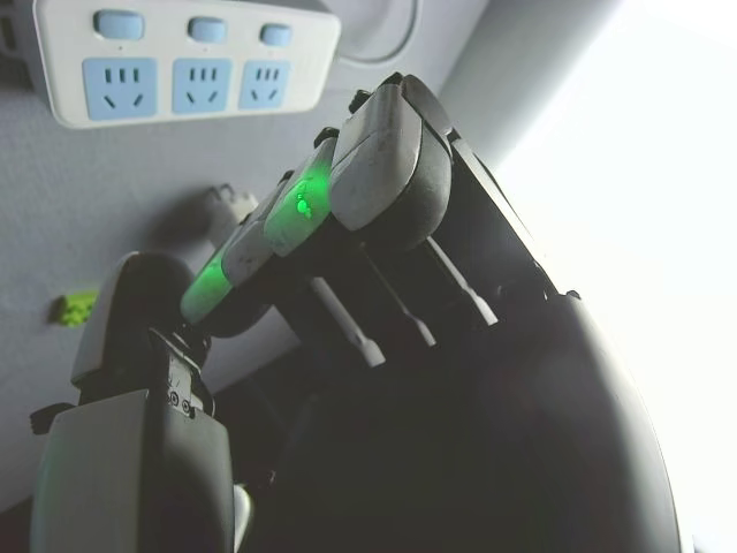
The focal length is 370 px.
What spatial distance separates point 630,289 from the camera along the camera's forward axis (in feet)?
1.706

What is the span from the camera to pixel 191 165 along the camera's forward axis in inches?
10.86

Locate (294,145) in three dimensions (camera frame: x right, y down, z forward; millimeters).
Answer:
(-85, -126, 332)

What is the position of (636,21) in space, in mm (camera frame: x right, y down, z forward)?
(255, -276, 379)

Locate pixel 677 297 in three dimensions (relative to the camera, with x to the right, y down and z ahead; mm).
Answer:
(387, 15, 499)

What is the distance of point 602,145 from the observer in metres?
0.451

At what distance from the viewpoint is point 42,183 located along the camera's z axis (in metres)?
0.213

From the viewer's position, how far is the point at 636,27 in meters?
0.381

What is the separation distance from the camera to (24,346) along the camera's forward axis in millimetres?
298

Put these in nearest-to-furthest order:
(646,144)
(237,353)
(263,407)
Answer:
1. (646,144)
2. (237,353)
3. (263,407)

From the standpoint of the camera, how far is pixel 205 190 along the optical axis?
30.5 centimetres

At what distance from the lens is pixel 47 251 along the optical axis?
249 millimetres

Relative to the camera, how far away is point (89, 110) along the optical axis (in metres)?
0.171

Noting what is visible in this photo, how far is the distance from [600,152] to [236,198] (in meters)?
0.421

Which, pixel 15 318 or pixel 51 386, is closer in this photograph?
pixel 15 318

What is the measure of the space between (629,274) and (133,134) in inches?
22.40

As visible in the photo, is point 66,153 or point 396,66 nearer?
point 66,153

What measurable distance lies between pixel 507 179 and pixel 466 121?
96 mm

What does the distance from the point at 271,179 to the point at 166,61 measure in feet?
0.547

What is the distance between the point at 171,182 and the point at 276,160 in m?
0.090

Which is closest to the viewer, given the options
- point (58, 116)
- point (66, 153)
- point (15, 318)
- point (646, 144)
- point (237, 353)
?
point (58, 116)

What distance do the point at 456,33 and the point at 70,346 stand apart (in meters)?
0.476

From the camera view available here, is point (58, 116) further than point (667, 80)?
No
